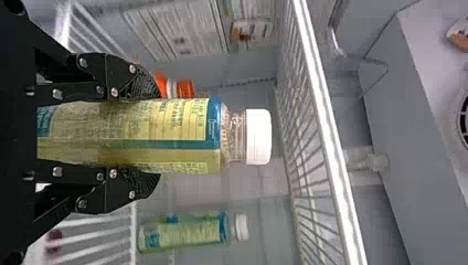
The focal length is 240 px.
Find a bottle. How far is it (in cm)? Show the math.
Position in the image: (161, 135)
Edges: (153, 101), (153, 172)
Size in the image = 172 - 101 = 71 px
Real size ≈ 5.0 cm
Depth = focal length * real size / size in the image = 240 * 5.0 / 71 = 16.9 cm
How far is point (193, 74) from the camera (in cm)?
53.2
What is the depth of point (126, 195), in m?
0.146
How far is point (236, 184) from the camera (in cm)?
54.4
